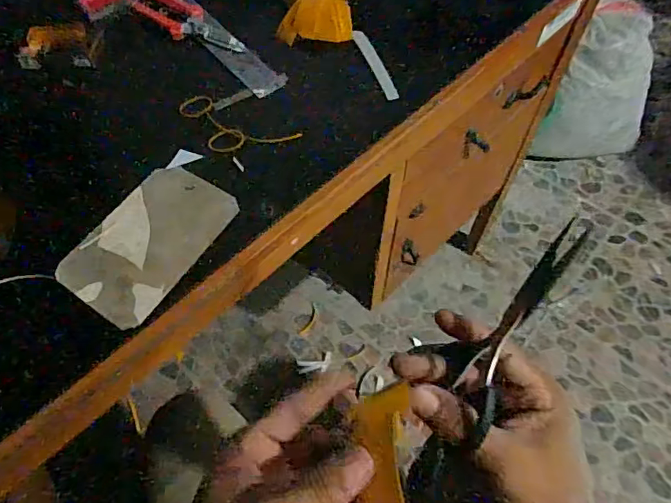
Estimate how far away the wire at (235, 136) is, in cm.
52.0
